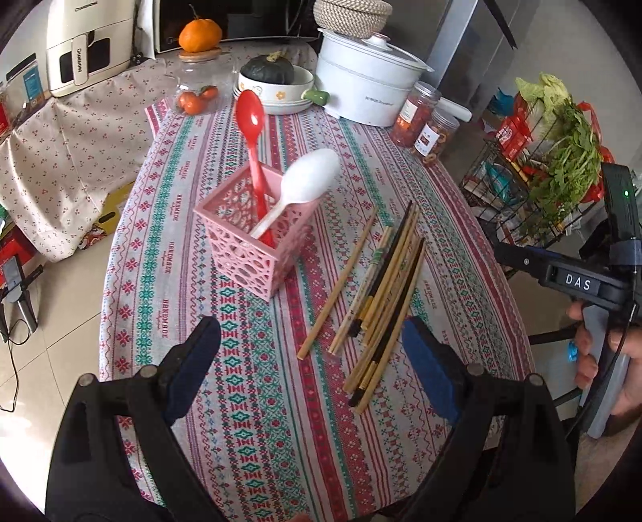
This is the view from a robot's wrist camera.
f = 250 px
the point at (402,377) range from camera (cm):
22.4
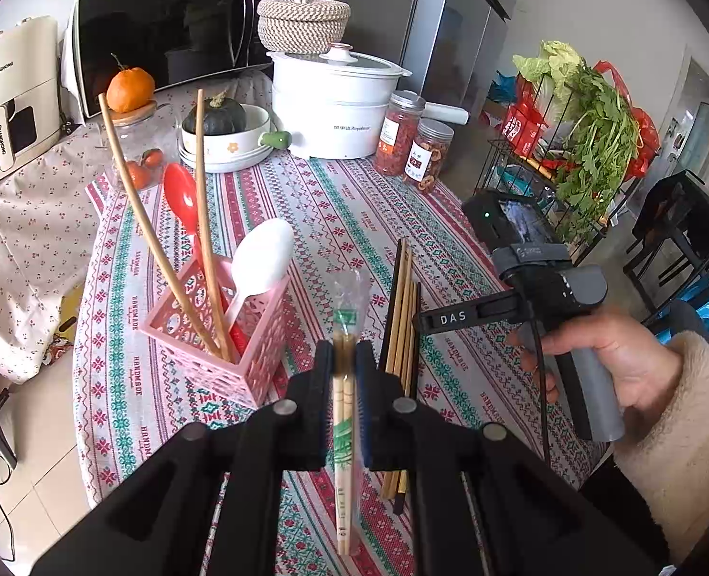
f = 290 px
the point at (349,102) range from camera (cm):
38.3
